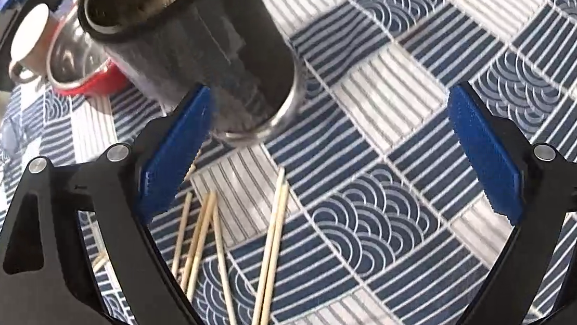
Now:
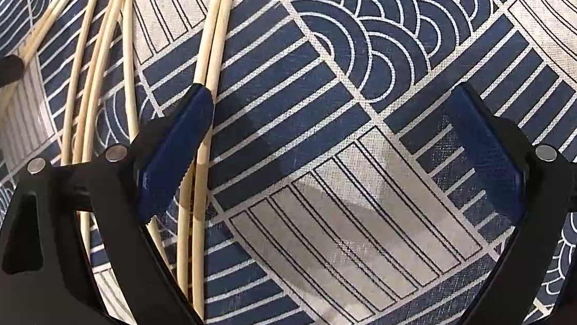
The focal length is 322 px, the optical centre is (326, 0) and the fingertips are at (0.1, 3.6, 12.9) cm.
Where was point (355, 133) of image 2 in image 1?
[351, 290]
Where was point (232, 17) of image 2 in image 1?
[284, 229]
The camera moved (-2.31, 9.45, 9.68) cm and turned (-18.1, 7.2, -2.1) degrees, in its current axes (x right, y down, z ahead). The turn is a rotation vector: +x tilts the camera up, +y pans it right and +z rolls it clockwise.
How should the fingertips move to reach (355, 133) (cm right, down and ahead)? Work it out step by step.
Same point in image 1: (351, 290)
Lens distortion: too large to triangulate
Estimated depth ≈ 11.4 cm
Right of the camera ≈ 1.1 cm
Down from the camera ≈ 5.0 cm
From the fingertips = (right, down, depth) - fingertips = (1.1, 5.0, 11.4) - (0.1, 3.6, 12.9) = (1.0, 1.4, -1.5) cm
Between the fingers? yes
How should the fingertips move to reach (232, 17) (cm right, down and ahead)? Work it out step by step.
Same point in image 1: (284, 229)
Lens distortion: too large to triangulate
Estimated depth ≈ 13.5 cm
Right of the camera ≈ -4.1 cm
Down from the camera ≈ 0.7 cm
From the fingertips = (right, down, depth) - fingertips = (-4.1, 0.7, 13.5) - (0.1, 3.6, 12.9) = (-4.2, -2.9, 0.6) cm
Between the fingers? no
